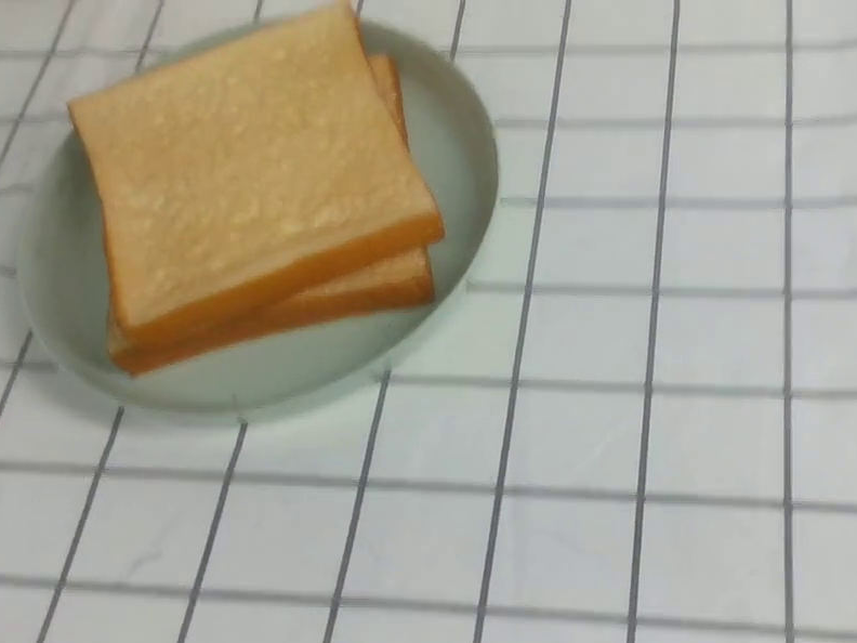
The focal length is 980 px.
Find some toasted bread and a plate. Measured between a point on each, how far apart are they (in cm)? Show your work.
Toasted bread: at (265, 193), depth ~ 34.8 cm
Plate: at (269, 377), depth ~ 36.0 cm
Gap across the image ~ 6.5 cm
Depth gap = 36.0 - 34.8 = 1.2 cm
Straight-line distance = sqrt(gap across the image**2 + depth gap**2) = sqrt(6.5**2 + 1.2**2) = 6.6 cm
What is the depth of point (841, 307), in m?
0.352
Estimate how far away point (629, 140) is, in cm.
40.0
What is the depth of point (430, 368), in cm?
35.9
